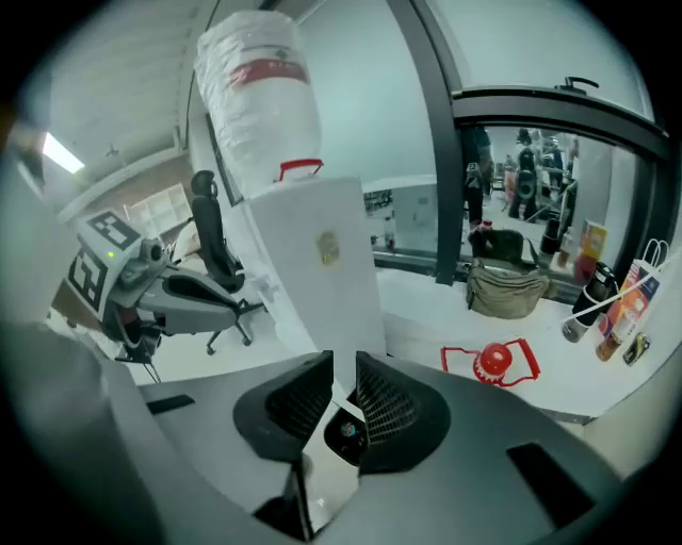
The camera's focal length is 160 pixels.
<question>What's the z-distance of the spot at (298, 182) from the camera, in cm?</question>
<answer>About 27.0 cm.</answer>
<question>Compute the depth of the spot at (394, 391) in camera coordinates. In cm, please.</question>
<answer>Roughly 6.7 cm.</answer>
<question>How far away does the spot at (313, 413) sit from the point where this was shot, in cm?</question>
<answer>About 8.2 cm.</answer>
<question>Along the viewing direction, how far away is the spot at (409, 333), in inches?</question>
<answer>Maybe 21.7 in.</answer>
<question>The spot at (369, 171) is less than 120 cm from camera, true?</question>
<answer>yes</answer>
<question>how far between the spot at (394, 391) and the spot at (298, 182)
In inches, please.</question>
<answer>That's roughly 12.7 in.</answer>
